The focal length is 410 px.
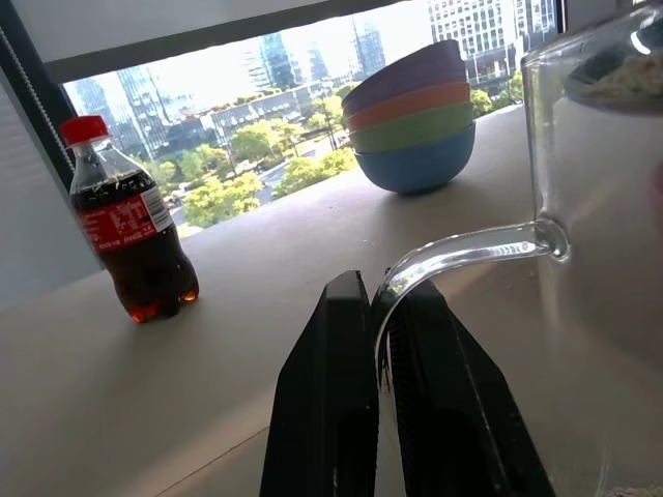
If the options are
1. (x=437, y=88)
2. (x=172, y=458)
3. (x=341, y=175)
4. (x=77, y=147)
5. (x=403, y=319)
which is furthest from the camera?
(x=341, y=175)

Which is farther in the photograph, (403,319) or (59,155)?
(59,155)

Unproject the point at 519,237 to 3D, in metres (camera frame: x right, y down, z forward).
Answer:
(0.038, -0.002, 0.084)

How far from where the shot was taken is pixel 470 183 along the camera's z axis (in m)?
0.396

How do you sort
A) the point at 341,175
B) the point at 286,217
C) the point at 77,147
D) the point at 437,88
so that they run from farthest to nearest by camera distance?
1. the point at 341,175
2. the point at 286,217
3. the point at 437,88
4. the point at 77,147

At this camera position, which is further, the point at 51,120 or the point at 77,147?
the point at 51,120

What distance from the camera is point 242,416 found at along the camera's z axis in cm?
19.0

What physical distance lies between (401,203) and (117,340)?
0.900ft

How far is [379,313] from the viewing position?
7.9 cm

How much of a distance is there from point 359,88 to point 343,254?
0.163m

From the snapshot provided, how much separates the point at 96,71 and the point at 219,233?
0.971 feet

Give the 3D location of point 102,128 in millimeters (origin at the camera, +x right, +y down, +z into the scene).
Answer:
(-165, -86, 288)

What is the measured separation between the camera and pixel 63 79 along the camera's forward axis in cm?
53.7

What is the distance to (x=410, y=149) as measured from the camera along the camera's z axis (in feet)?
1.273

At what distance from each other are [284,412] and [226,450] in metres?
0.133

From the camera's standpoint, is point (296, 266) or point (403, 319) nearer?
point (403, 319)

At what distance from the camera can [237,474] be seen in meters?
0.160

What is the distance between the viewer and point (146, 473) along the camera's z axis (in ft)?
0.568

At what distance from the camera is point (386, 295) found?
80 millimetres

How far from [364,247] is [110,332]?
21.1cm

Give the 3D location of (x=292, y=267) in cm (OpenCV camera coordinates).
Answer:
(-3.3, 1.5, 33.7)

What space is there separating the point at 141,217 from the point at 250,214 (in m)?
0.247

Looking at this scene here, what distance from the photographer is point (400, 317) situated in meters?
0.076
